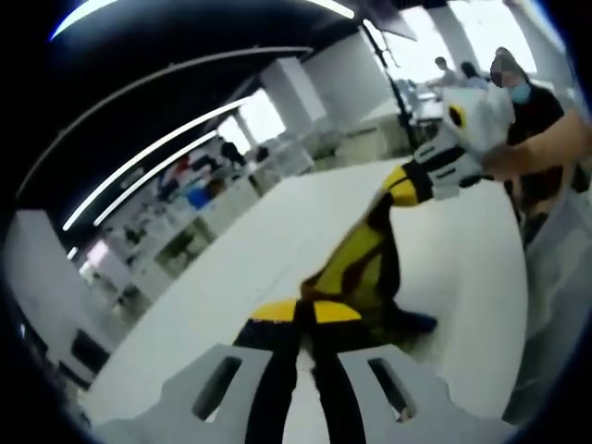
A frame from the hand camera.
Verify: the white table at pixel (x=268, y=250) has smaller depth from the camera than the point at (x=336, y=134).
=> yes
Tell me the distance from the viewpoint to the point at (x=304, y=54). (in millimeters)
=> 3744 millimeters
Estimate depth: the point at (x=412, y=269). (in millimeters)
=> 333 millimeters
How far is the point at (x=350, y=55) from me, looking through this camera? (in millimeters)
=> 3366 millimeters
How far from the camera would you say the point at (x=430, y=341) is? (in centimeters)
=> 20.3 centimeters
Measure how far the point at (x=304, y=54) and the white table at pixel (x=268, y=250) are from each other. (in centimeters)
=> 524.3 centimeters
